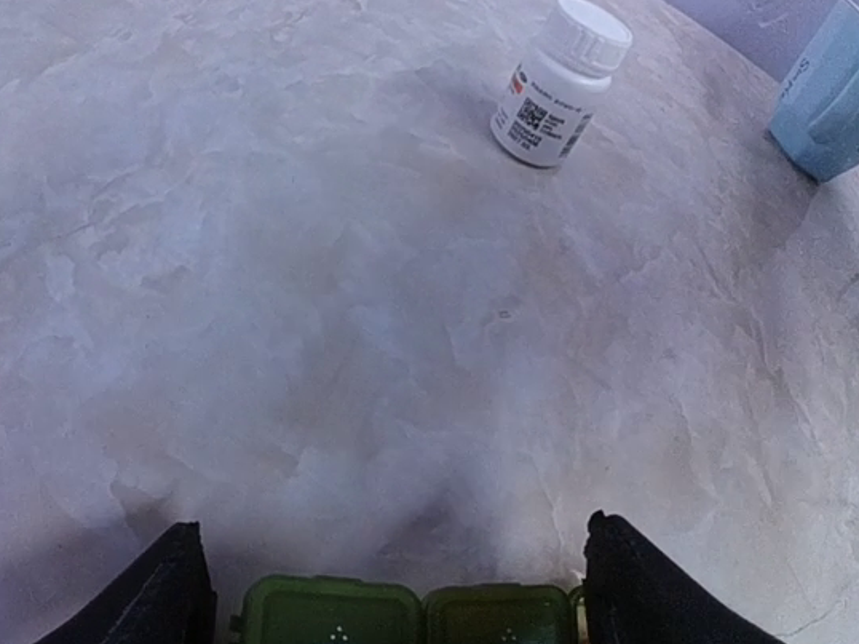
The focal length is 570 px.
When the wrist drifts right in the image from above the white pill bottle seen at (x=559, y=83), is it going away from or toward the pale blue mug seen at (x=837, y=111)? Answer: toward
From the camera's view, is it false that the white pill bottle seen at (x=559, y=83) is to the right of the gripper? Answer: no
